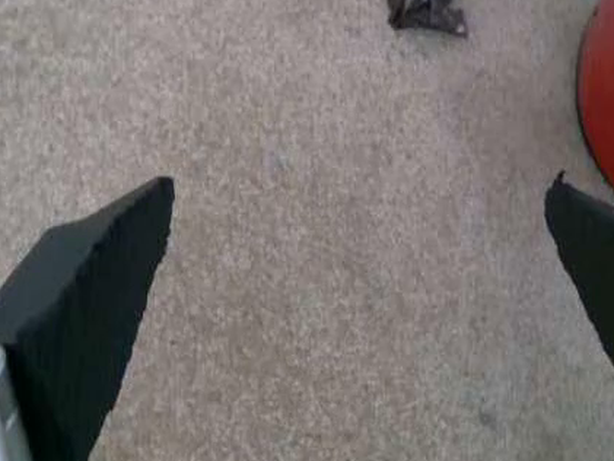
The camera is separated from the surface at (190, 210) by 30.4 centimetres.
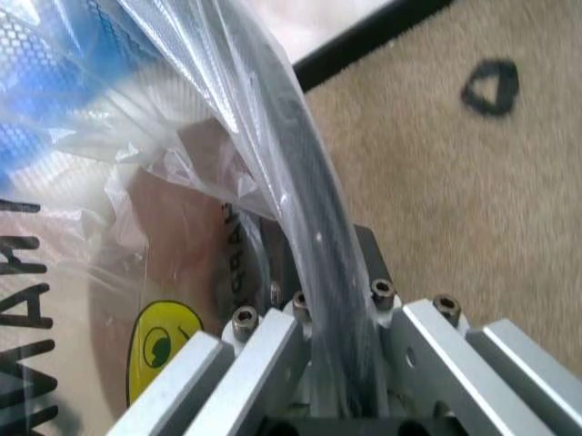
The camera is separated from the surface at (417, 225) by 37.8 centimetres.
